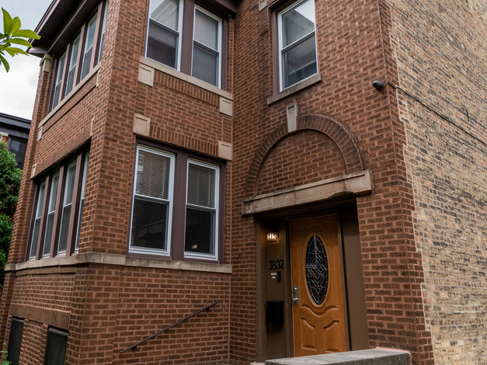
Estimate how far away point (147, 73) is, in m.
5.889
